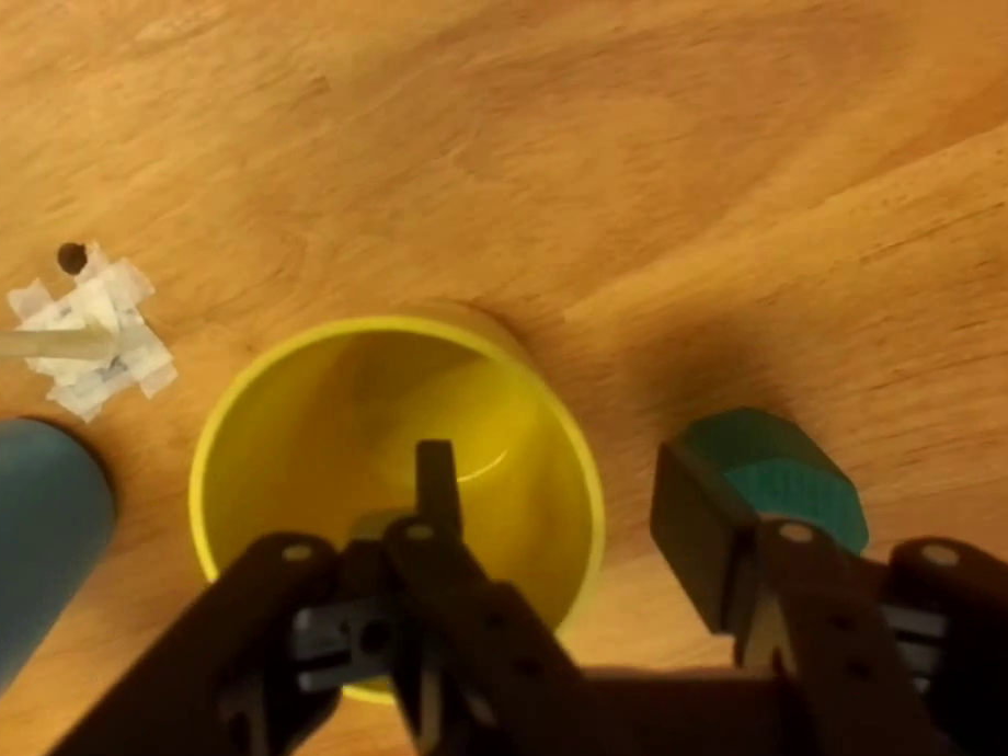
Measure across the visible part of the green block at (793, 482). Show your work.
Real size ≈ 4.7 cm
Edge pixels: (716, 415), (865, 546)
Size in pixels = √((865 − 716)² + (546 − 415)²) = 198 px
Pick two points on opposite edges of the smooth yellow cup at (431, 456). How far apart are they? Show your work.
Real size ≈ 7.1 cm
Edge pixels: (207, 425), (598, 479)
Size in pixels = √((598 − 207)² + (479 − 425)²) = 395 px
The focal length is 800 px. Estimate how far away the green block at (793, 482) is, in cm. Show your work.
Distance from the camera = focal length × real size ÷ size in pixels = 800 × 4.7 ÷ 198 = 19.0 cm
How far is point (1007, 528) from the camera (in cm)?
21.5
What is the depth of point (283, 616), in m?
0.105
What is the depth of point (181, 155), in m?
0.219
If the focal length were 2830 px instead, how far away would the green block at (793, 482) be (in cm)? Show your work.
Distance from the camera = focal length × real size ÷ size in pixels = 2830 × 4.7 ÷ 198 = 67.2 cm
